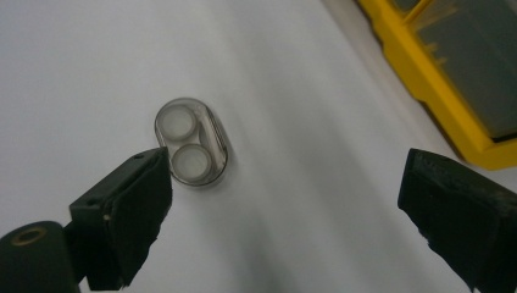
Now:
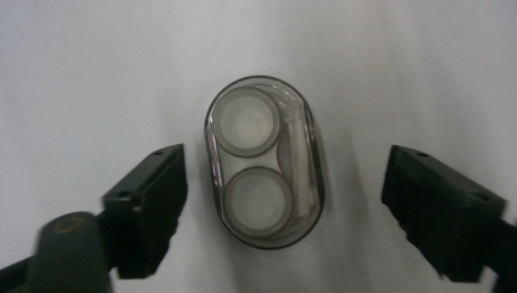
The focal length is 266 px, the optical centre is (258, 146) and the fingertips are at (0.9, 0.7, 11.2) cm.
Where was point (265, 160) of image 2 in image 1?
[192, 140]
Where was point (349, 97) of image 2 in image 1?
[234, 104]
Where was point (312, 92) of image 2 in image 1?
[212, 104]
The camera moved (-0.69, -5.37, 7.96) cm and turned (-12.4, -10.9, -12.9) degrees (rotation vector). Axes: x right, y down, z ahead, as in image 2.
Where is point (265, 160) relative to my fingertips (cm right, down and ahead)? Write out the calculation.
Match in image 1: (192, 140)
Lens distortion: small
With the camera's turn undone = (192, 140) rotated by (12.4, 10.9, 12.9) degrees = (252, 73)
Shift in y = 73 - 160 = -87 px
Pixels from centre = 73 - 146 = -73 px
Depth = (focal length * move down - pixels from centre * move ahead) / shift = (266 * (-5.37) - (-73) * 7.96) / (-87) = (-1428.42 - (-581.08)) / (-87) = -847.34 / (-87) = 9.7 cm
Right of the camera = (x - centre x) * depth / focal length = (265 - 258) * 9.7 / 266 = 0.3 cm
Down from the camera = (y - centre y) * depth / focal length = (160 - 146) * 9.7 / 266 = 0.5 cm
Offset = (right, down, depth) - fingertips = (0.3, 0.5, 9.7) - (0.9, 0.7, 11.2) = (-0.6, -0.2, -1.5) cm
Between the fingers? yes
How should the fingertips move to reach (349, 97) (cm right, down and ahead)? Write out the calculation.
Match in image 1: (234, 104)
Lens distortion: small
With the camera's turn undone = (234, 104) rotated by (12.4, 10.9, 12.9) degrees = (302, 43)
Shift in y = 43 - 97 = -54 px
Pixels from centre = 43 - 146 = -103 px
Depth = (focal length * move down - pixels from centre * move ahead) / shift = (266 * (-5.37) - (-103) * 7.96) / (-54) = (-1428.42 - (-819.88)) / (-54) = -608.54 / (-54) = 11.3 cm
Right of the camera = (x - centre x) * depth / focal length = (349 - 258) * 11.3 / 266 = 3.9 cm
Down from the camera = (y - centre y) * depth / focal length = (97 - 146) * 11.3 / 266 = -2.1 cm
Offset = (right, down, depth) - fingertips = (3.9, -2.1, 11.3) - (0.9, 0.7, 11.2) = (3.0, -2.8, 0.1) cm
Between the fingers? no
